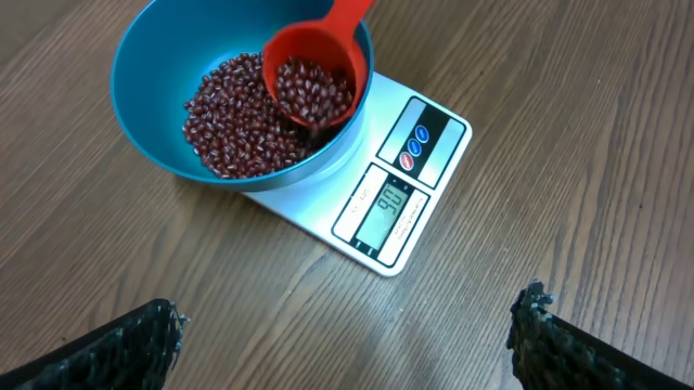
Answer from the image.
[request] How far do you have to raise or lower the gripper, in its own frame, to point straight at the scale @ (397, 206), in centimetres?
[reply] Down: 5.8 cm.
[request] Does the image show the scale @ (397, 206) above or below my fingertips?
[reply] Above.
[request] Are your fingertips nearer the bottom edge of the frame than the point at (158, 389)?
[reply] No.
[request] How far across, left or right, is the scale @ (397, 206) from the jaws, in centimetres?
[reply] Right: 3.9 cm.
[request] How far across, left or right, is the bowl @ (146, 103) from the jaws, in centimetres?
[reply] Left: 14.1 cm.
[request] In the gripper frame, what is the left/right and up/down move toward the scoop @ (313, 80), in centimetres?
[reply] Left: 2.2 cm and up: 3.9 cm.
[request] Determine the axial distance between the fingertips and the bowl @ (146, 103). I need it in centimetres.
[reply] 17.7 cm.
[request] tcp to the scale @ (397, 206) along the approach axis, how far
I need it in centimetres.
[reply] 17.7 cm.
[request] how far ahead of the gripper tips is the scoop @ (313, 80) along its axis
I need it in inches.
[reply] 6.5 in.
